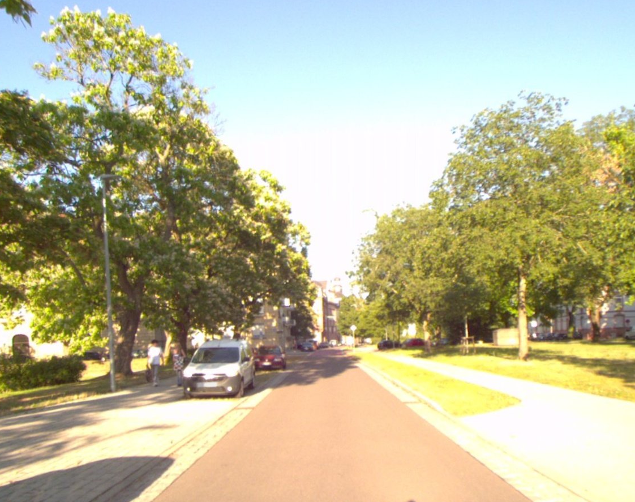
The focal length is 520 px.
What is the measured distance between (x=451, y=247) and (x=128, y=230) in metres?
11.8

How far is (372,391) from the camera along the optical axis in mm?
16027

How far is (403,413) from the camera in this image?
36.8 ft

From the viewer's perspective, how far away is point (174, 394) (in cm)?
1631

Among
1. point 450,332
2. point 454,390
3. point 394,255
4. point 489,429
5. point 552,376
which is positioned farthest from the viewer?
point 450,332

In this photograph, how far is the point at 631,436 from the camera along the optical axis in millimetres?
7378

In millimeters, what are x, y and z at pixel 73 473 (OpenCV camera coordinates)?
(-3311, 2994, 6566)

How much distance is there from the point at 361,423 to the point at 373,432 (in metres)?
0.94

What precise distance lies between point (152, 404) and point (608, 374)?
43.3 ft

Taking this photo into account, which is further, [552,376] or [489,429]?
[552,376]

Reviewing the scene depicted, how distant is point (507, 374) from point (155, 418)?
12.5 meters

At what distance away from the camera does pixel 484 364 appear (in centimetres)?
2220

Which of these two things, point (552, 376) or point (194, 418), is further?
point (552, 376)

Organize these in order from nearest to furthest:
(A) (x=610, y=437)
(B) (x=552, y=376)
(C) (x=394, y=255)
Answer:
1. (A) (x=610, y=437)
2. (B) (x=552, y=376)
3. (C) (x=394, y=255)

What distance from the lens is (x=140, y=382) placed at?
1981 cm

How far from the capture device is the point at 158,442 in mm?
8751

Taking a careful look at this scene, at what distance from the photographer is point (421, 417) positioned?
1061 cm

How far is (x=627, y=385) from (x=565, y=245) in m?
8.37

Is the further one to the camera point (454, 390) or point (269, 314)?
point (269, 314)

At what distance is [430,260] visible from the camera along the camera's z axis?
22.1m

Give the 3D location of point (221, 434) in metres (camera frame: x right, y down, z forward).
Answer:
(-1.89, 3.57, 9.61)

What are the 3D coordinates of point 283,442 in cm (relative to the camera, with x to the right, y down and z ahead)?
(-58, 327, 843)

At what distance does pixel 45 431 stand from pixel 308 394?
803 centimetres
